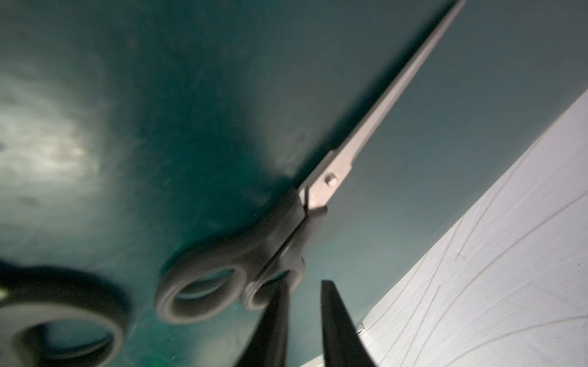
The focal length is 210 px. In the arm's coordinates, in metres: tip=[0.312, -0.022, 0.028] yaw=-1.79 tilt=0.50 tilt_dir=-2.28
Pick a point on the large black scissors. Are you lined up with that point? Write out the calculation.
Large black scissors: pixel (258, 256)
Going straight down, the gripper lands at: (281, 266)
Offset right in the picture ≈ -0.012 m
Offset up in the picture ≈ 0.027 m
Picture right, in the arm's axes = (cos(yaw), sin(yaw)) = (cos(-1.79), sin(-1.79)) = (-0.217, -0.976)
Picture up, in the arm's axes = (-sin(yaw), cos(yaw)) = (0.976, -0.217)
Move = offset right × picture right + offset up × picture up = -0.012 × (-0.217, -0.976) + 0.027 × (0.976, -0.217) = (0.029, 0.006) m
Goal = tip + move = (0.312, -0.022) + (0.029, 0.006) = (0.341, -0.016) m
Length of the move = √(0.029² + 0.006²) = 0.030 m
Lined up (within 0.02 m)? 0.030 ≥ 0.02, so no
